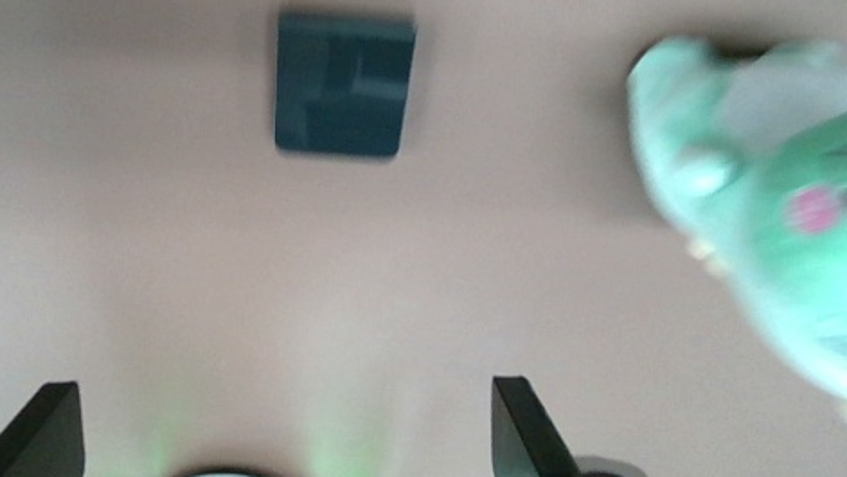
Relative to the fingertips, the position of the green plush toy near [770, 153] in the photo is higher.
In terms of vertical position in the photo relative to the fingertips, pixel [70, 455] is further down.
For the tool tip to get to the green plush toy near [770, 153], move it 18.2 centimetres right, 4.1 centimetres up and 10.9 centimetres forward.
